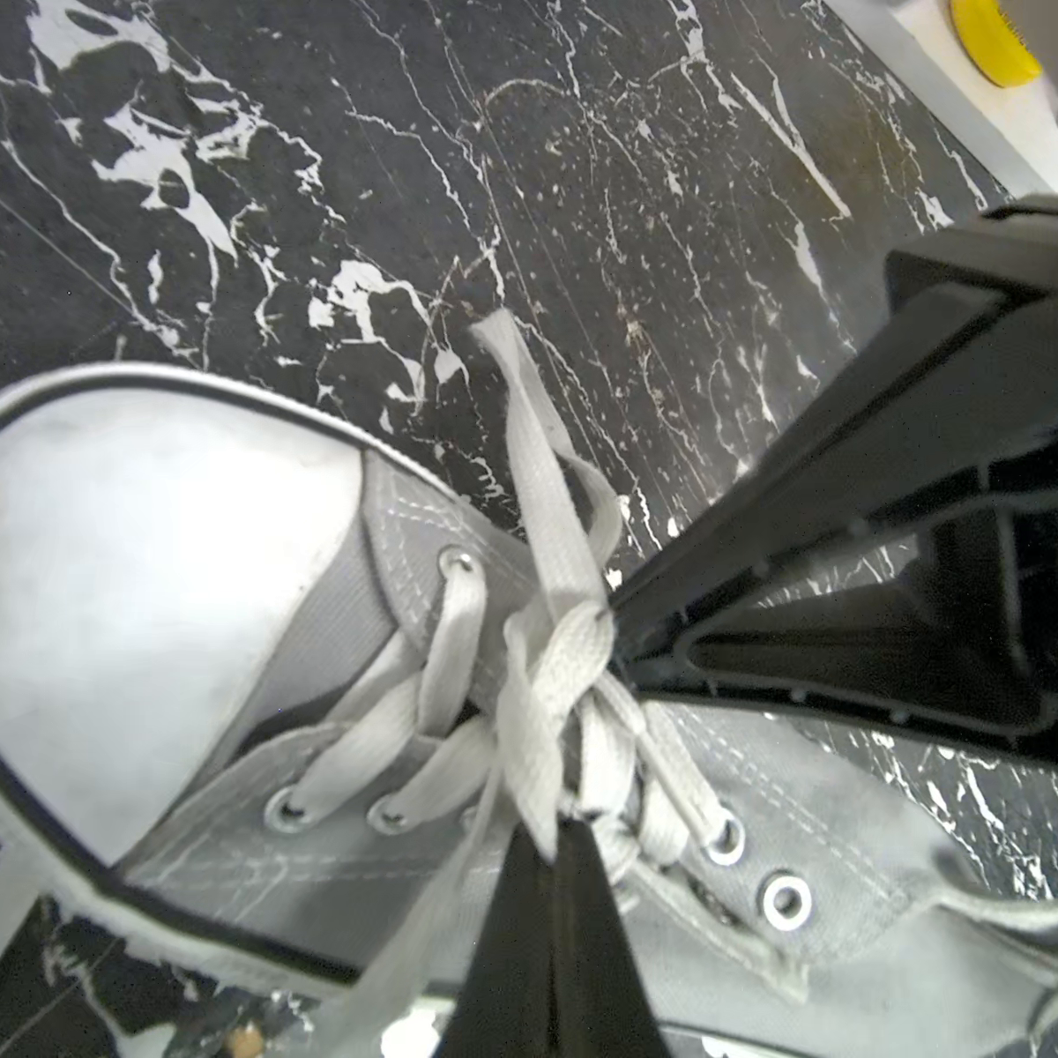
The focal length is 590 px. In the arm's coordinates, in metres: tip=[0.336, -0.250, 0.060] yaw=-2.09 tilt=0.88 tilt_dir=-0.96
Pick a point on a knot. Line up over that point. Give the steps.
Knot: at (572, 676)
Where the gripper would land: (460, 808)
Gap right in the picture ≈ 0.003 m
Gap up in the picture ≈ 0.025 m
Picture right, in the arm's axes = (cos(yaw), sin(yaw)) = (cos(-2.09), sin(-2.09)) = (-0.496, -0.868)
Picture up, in the arm's axes = (-sin(yaw), cos(yaw)) = (0.868, -0.496)
Move = gap right × picture right + gap up × picture up = 0.003 × (-0.496, -0.868) + 0.025 × (0.868, -0.496) = (0.020, -0.015) m
Goal = tip + move = (0.336, -0.250) + (0.020, -0.015) = (0.356, -0.265) m
Length of the move = √(0.020² + (-0.015)²) = 0.025 m
Lined up before the move (within 0.02 m)? 0.025 ≥ 0.02, so no
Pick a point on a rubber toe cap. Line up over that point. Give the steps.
Rubber toe cap: at (121, 588)
Where the gripper would land: (460, 808)
Gap right in the picture ≈ -0.069 m
Gap up in the picture ≈ 0.039 m
Picture right, in the arm's axes = (cos(yaw), sin(yaw)) = (cos(-2.09), sin(-2.09)) = (-0.496, -0.868)
Picture up, in the arm's axes = (-sin(yaw), cos(yaw)) = (0.868, -0.496)
Move = gap right × picture right + gap up × picture up = -0.069 × (-0.496, -0.868) + 0.039 × (0.868, -0.496) = (0.068, 0.041) m
Goal = tip + move = (0.336, -0.250) + (0.068, 0.041) = (0.404, -0.209) m
Length of the move = √(0.068² + 0.041²) = 0.079 m
Lined up before the move (within 0.02 m)? 0.079 ≥ 0.02, so no
